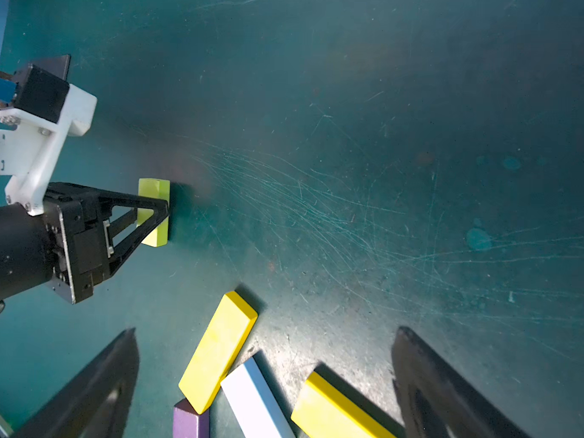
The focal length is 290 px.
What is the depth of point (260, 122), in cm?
25.7
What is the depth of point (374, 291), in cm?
19.6
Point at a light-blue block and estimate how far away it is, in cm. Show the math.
Position in the image: (263, 421)
Edge pixels: (238, 422), (277, 402)
Size in pixels = sqrt((277 - 238)^2 + (422 - 402)^2) = 44 px
Physical size ≈ 3.5 cm
Depth = focal length * physical size / size in pixels = 290 * 3.5 / 44 = 23.1 cm
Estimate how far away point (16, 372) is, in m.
0.402
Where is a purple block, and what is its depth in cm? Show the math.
Position in the image: (192, 425)
Edge pixels: (173, 428), (209, 428)
Size in pixels = 209 - 173 = 36 px
Physical size ≈ 3.2 cm
Depth = focal length * physical size / size in pixels = 290 * 3.2 / 36 = 25.8 cm
